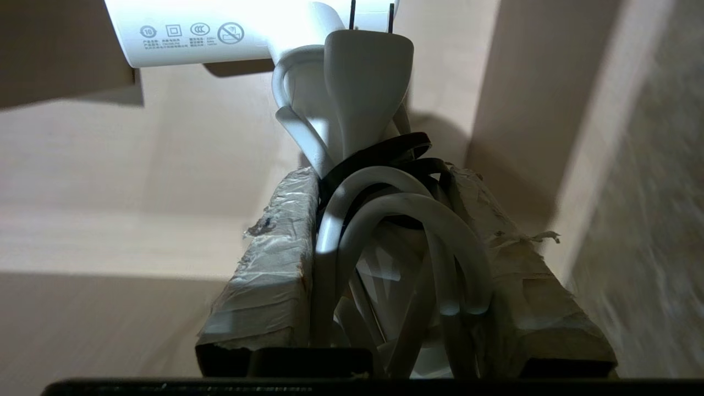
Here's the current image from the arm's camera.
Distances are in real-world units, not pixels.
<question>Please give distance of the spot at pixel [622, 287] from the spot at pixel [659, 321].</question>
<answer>30 millimeters.</answer>
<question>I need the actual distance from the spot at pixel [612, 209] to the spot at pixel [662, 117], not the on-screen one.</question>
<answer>70 millimeters.</answer>
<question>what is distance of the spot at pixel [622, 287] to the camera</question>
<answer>250 millimeters.</answer>
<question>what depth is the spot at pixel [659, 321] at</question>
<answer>225 millimeters.</answer>
